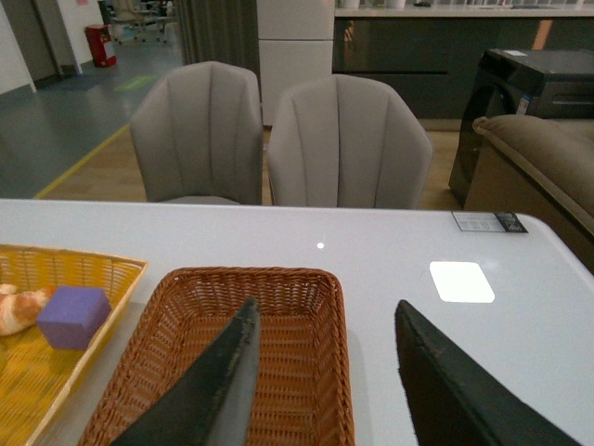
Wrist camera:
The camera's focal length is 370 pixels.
- remaining fingertip advance to the basket at [302, 399]: 19.3 centimetres
- the basket at [302, 399] up/down from approach axis (gripper frame): down: 31.4 centimetres
- the basket at [302, 399] left-right offset from the jaws: left: 0.3 centimetres
